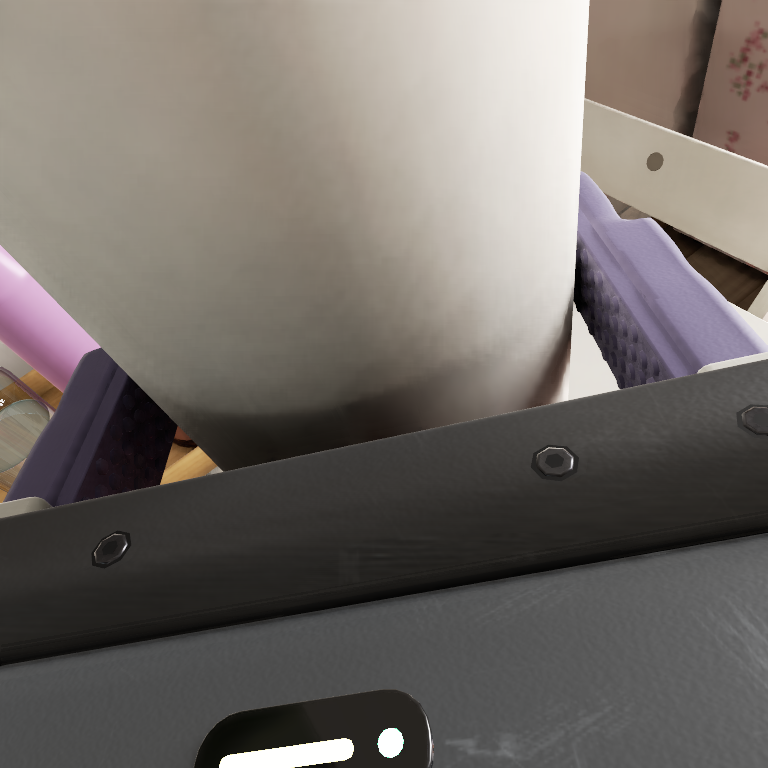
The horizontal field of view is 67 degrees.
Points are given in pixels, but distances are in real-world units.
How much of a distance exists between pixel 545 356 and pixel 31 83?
8.0 cm

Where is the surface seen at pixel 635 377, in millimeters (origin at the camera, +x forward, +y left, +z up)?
(96, -42, 1)

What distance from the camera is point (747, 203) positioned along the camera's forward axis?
69.2 cm

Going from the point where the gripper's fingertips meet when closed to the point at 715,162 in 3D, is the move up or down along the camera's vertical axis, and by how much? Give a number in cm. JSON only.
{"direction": "up", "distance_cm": 23.9}

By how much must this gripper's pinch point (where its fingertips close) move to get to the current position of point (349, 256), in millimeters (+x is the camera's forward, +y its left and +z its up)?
(-91, -3, -19)

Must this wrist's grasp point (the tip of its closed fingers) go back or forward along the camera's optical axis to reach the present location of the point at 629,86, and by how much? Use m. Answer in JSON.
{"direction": "forward", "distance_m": 1.098}

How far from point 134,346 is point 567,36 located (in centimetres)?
6.1

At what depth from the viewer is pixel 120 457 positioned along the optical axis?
0.107m

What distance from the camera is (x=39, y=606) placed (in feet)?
0.206

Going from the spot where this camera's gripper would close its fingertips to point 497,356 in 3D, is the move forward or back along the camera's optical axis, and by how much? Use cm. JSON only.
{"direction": "back", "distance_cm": 6.5}

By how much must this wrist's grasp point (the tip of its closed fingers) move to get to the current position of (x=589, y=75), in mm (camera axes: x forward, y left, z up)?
(1005, -415, 583)

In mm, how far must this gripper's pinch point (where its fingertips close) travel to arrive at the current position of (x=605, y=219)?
61

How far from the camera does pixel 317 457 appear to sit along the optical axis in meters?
0.069

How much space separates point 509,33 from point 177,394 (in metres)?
0.059

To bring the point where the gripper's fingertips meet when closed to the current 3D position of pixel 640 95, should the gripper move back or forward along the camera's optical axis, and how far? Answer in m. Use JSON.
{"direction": "forward", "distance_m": 1.138}

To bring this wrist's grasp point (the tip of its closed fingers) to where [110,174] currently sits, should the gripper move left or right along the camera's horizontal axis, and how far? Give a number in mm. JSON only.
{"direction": "left", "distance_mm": 17}

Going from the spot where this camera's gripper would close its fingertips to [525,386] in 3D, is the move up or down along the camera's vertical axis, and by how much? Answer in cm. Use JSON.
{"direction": "down", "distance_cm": 3.2}

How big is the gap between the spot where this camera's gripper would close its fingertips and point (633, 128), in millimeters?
781

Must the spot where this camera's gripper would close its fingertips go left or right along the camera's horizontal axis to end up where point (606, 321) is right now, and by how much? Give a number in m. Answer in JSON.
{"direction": "right", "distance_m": 0.047}

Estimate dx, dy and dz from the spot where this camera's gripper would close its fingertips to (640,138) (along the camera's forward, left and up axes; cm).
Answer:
(62.5, -34.9, 29.6)
